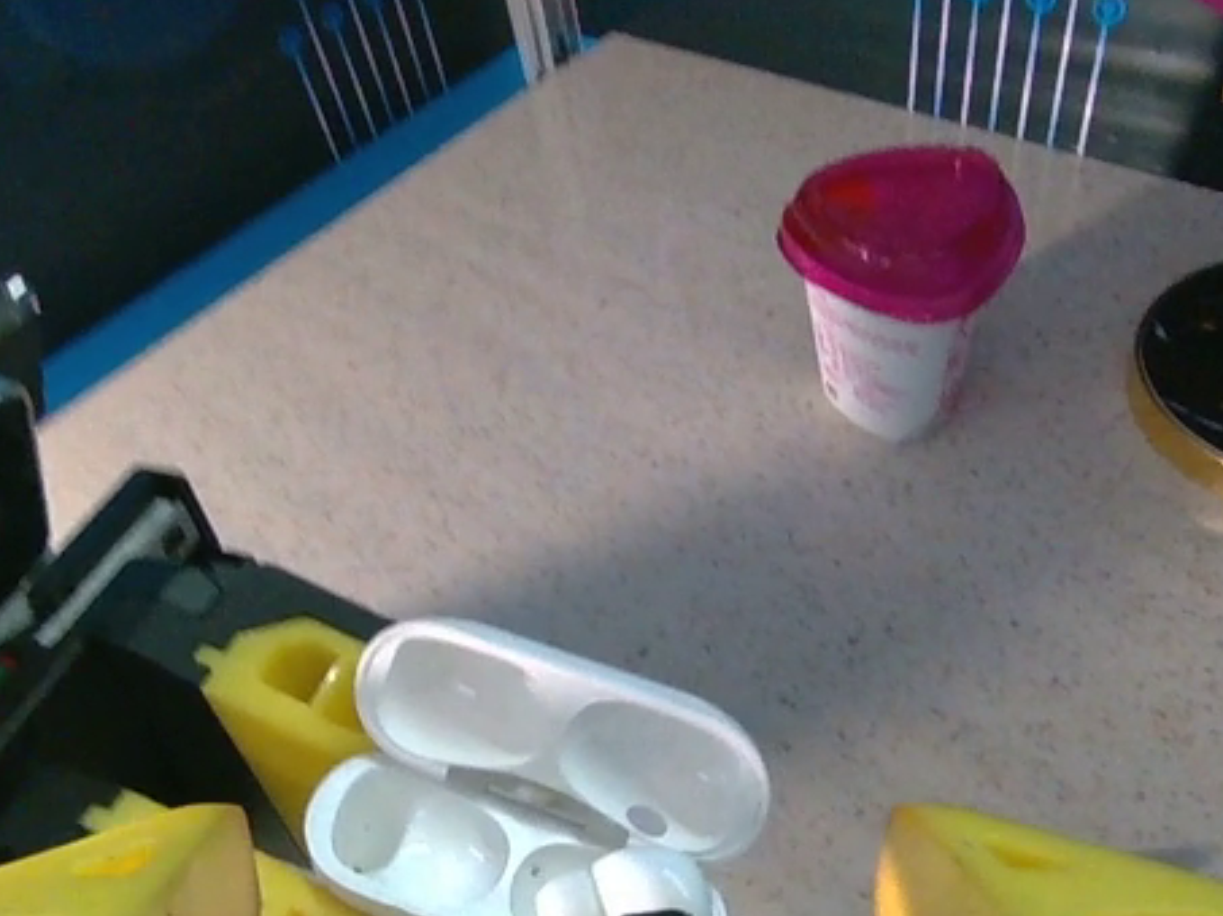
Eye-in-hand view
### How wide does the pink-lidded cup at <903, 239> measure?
The pink-lidded cup at <903, 239>: about 8.7 cm.

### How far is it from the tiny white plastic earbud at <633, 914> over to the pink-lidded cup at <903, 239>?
Close to 35.0 cm.

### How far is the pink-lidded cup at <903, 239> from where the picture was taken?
Depth: 42.0 cm.

